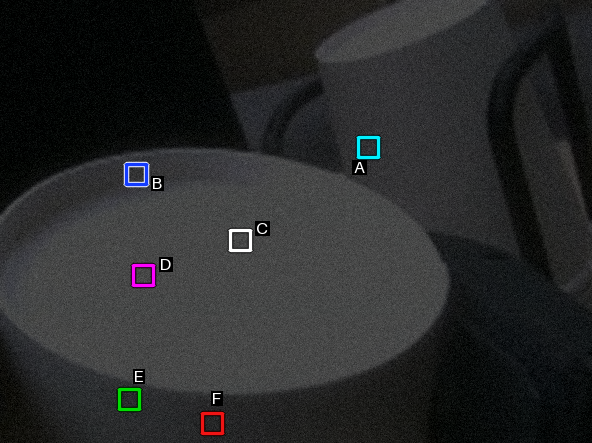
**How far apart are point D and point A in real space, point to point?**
roughly 15.6 centimeters

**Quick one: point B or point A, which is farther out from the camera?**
Looks like point A.

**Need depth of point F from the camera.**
7.1 centimeters.

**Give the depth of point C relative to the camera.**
Roughly 9.7 centimeters.

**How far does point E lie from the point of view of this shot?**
Approximately 7.0 centimeters.

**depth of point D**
Roughly 8.8 centimeters.

